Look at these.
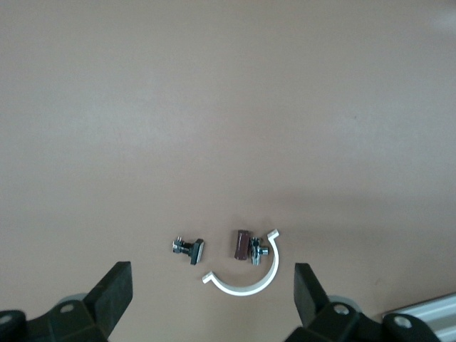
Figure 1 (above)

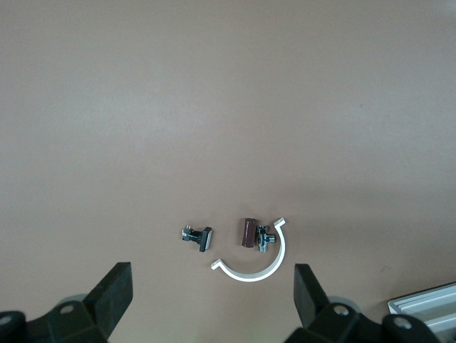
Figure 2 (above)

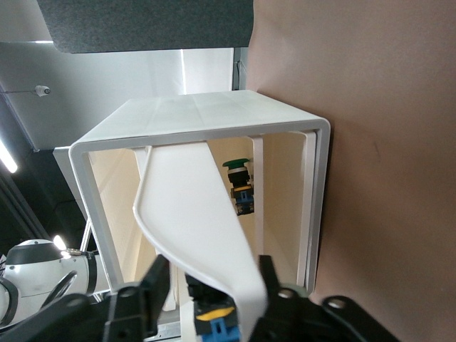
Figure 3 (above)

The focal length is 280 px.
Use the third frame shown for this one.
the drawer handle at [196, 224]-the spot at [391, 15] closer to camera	The drawer handle at [196, 224].
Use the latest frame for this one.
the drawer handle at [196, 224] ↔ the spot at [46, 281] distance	35.1 centimetres.
